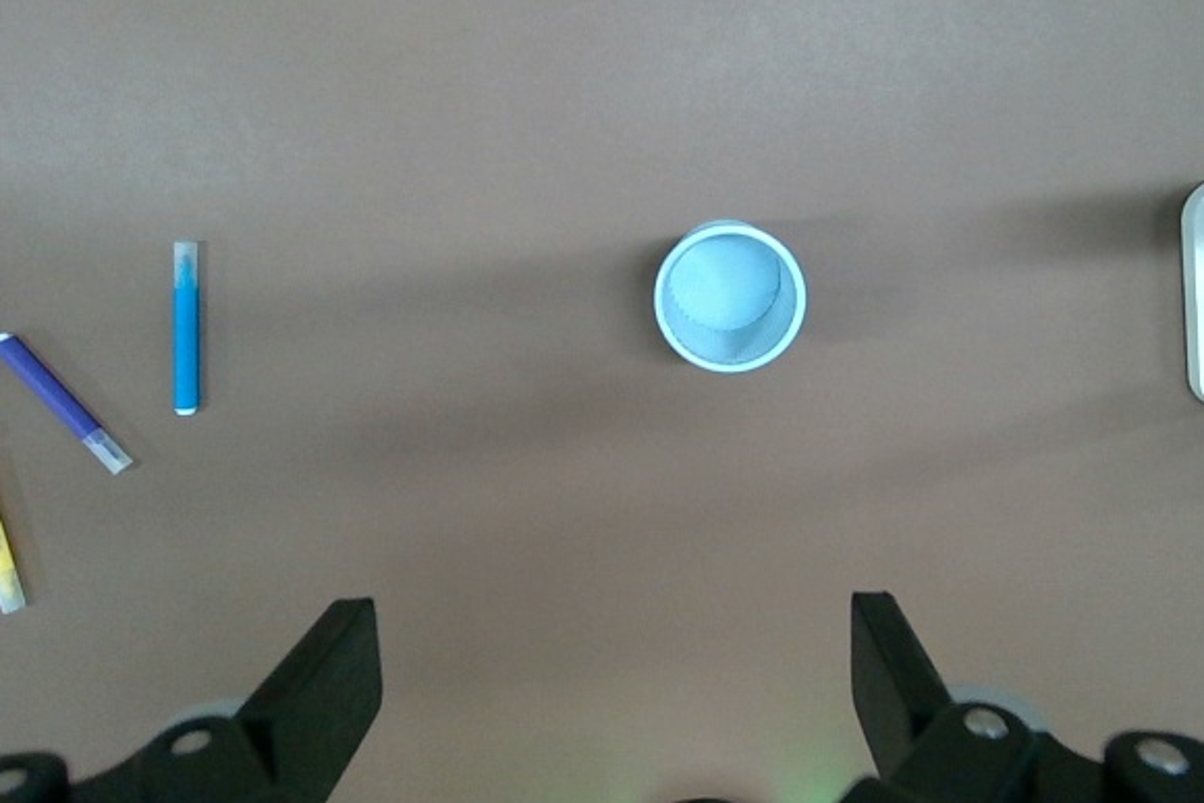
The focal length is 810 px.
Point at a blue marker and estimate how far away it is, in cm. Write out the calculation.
Pixel: (183, 326)
Edge pixels: (186, 241), (186, 416)
Apparent size = 416 − 241 = 175 px
True size ≈ 13.1 cm
Depth = focal length × true size / apparent size = 810 × 13.1 / 175 = 60.6 cm
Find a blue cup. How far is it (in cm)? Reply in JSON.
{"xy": [727, 295], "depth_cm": 57.4}
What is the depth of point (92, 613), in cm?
65.5
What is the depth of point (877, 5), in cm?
53.3
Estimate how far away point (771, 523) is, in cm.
61.7
